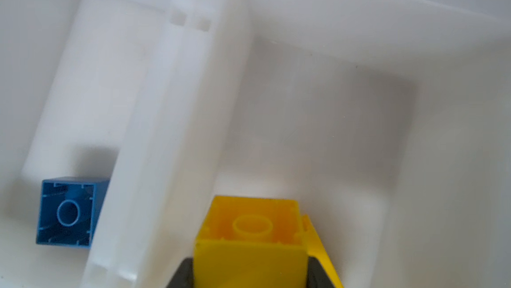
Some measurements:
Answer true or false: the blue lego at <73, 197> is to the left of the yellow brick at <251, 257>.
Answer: true
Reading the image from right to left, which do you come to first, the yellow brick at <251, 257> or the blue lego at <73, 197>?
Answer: the yellow brick
